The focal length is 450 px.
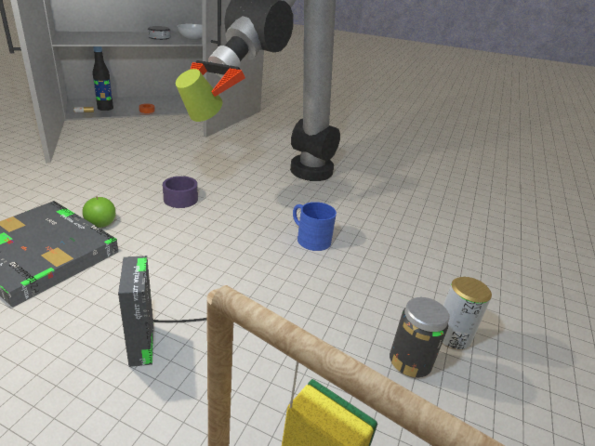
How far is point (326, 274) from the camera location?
97.8cm

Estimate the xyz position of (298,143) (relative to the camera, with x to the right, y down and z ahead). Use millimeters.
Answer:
(3, -235, 1330)

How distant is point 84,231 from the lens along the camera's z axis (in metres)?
0.95

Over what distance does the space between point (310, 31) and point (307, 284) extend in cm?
63.3

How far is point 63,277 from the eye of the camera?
2.833 ft

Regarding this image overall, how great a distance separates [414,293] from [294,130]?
614 millimetres

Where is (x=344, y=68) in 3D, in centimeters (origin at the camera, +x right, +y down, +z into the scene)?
(27.1, -90.4, 264.4)

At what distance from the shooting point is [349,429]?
320 mm

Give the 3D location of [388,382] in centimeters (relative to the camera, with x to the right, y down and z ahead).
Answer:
(5.3, 9.3, 26.6)

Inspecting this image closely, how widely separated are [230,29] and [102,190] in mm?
565

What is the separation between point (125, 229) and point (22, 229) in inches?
8.46

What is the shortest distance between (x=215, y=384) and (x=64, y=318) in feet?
1.82

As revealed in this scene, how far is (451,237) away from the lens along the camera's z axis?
1.16 metres

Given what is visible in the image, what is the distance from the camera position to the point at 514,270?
3.495 feet

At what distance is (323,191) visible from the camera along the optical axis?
51.32 inches

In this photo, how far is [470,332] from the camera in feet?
2.65

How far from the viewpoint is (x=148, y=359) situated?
0.71 meters
